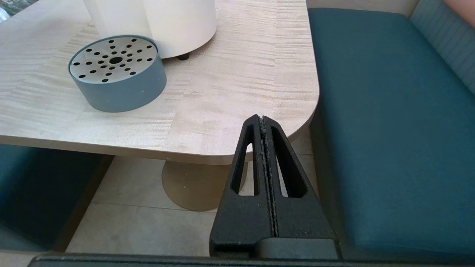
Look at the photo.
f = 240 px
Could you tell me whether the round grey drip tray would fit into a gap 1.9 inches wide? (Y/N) N.
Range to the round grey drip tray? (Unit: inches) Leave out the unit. 12.4
